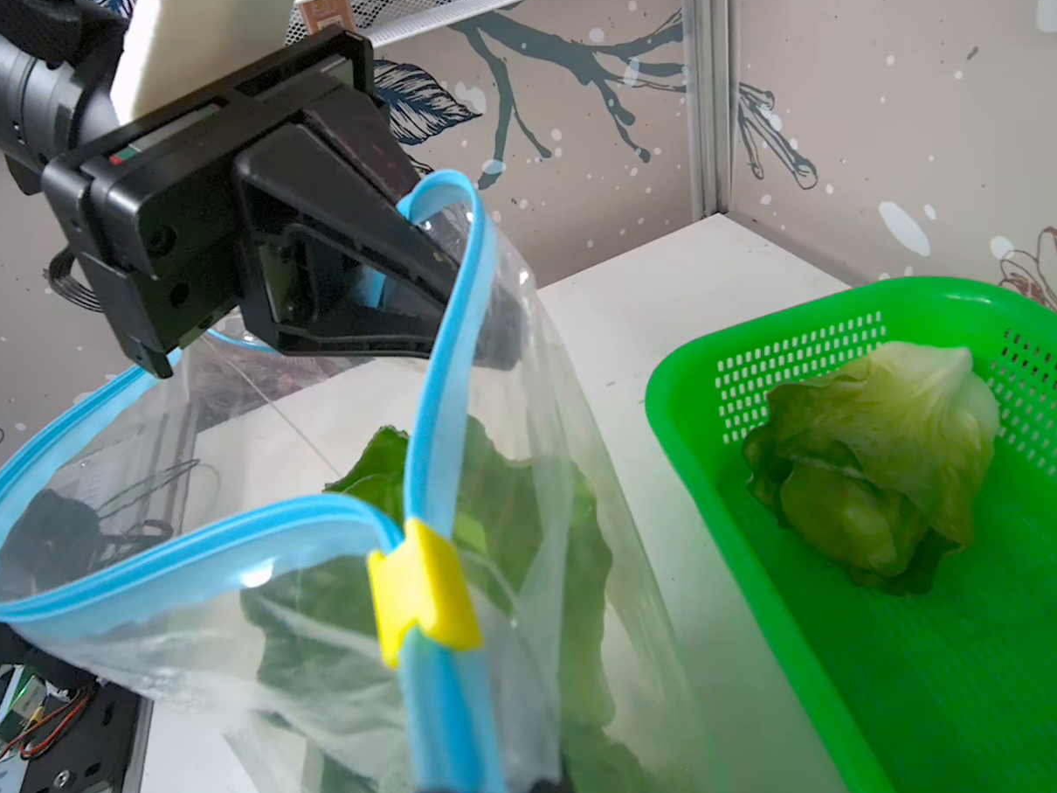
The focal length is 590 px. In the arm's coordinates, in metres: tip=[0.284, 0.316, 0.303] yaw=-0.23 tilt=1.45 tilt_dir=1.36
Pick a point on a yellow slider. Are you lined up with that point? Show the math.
Yellow slider: at (424, 603)
Spot straight below the gripper: (491, 667)
Gap right in the image ≈ -0.003 m
Gap up in the image ≈ -0.008 m (as if seen from straight overhead; perspective puts the point's pixel above the landing spot)
Image right, in the arm's axes = (cos(yaw), sin(yaw)) = (cos(-0.23), sin(-0.23)) = (0.974, -0.228)
Image up, in the arm's axes = (-sin(yaw), cos(yaw)) = (0.228, 0.974)
Move = gap right · image right + gap up · image up = -0.003 · (0.974, -0.228) + (-0.008) · (0.228, 0.974) = (-0.005, -0.007) m
Target = tip + move = (0.284, 0.316) + (-0.005, -0.007) = (0.279, 0.309) m
Distance to move = √((-0.005)² + (-0.007)²) = 0.009 m
Lined up (within 0.02 m)? 0.009 < 0.02, so yes
